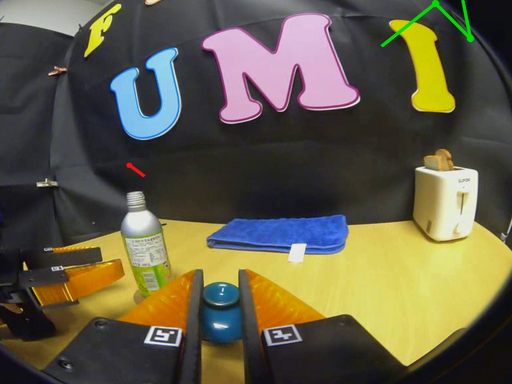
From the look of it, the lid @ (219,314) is 9.8 cm from the camera.
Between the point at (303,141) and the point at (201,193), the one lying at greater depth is the point at (201,193).
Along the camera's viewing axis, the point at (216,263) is 45.9 cm out.
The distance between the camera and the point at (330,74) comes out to 43.3 cm.
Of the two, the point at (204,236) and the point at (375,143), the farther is the point at (204,236).
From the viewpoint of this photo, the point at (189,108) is 60.2 cm away.
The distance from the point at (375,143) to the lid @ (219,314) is 54.7 cm.
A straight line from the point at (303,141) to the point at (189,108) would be 36.8 cm long.
